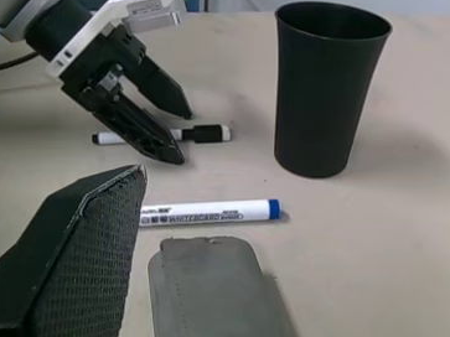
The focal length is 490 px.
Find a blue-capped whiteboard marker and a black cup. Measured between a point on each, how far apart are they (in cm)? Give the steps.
Blue-capped whiteboard marker: at (212, 212), depth ≈ 29.2 cm
Black cup: at (330, 41), depth ≈ 28.6 cm
Gap across the image ≈ 12.3 cm
Depth gap = 29.2 - 28.6 = 0.6 cm
Distance = √(gap across the image² + depth gap²) = √(12.3² + 0.6²) = 12.3 cm
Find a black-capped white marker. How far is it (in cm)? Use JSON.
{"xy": [203, 134], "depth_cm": 37.3}
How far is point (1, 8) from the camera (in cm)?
31.6
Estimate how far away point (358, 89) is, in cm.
31.6
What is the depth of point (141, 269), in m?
0.26
